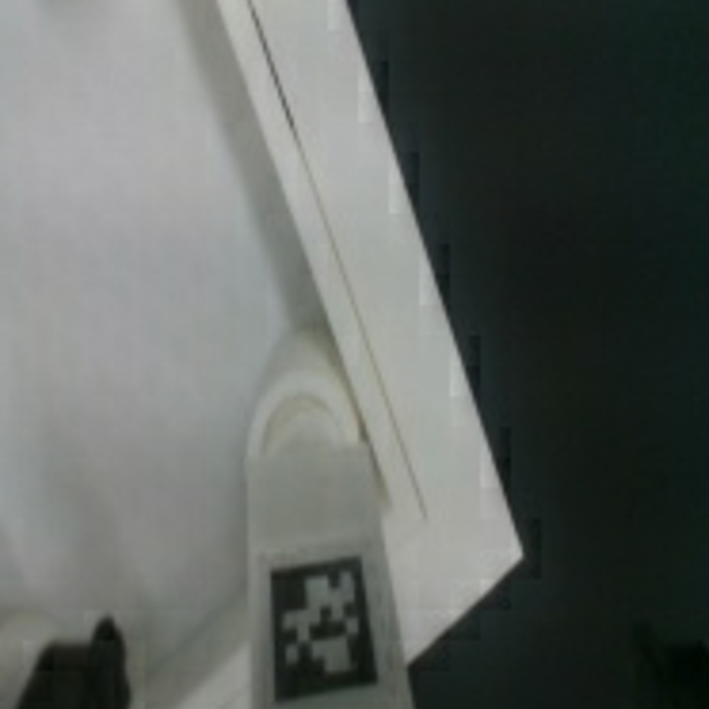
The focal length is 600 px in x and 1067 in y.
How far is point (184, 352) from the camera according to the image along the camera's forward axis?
0.19m

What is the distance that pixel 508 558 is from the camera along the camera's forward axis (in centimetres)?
17.5

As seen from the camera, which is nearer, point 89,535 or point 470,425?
point 470,425

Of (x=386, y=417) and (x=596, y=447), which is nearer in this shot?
(x=386, y=417)

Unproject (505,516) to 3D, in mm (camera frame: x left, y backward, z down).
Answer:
(-43, -173, 26)

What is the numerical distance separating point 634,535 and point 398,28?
0.12m

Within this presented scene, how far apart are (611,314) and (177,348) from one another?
137 mm

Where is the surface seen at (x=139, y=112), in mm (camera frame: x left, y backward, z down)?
(64, -178, -41)

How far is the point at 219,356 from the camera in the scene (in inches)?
7.49

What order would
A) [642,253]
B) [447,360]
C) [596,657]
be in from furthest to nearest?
[596,657]
[642,253]
[447,360]

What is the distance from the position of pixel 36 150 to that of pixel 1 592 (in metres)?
0.09

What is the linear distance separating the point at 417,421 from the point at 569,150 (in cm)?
6.7

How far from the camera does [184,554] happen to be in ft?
0.66

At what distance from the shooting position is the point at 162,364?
190mm

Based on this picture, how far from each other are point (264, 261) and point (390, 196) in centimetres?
4.7

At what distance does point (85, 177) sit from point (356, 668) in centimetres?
12.3

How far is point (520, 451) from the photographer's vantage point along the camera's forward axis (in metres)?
0.20

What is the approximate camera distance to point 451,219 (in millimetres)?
186

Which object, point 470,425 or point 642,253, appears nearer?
point 470,425

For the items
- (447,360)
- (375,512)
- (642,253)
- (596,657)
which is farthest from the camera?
(596,657)

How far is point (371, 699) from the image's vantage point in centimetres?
11.3

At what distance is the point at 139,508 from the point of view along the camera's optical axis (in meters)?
0.20

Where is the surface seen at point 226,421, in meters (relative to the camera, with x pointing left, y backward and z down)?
(0.041, -0.193, 0.012)
